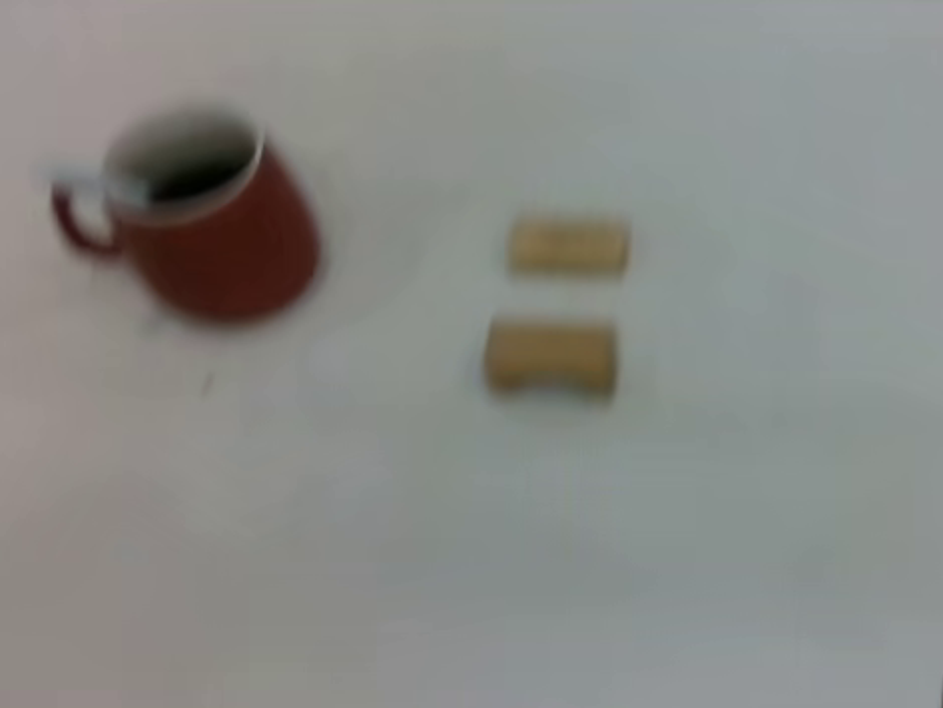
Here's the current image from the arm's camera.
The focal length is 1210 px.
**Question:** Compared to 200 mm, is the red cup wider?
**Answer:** no

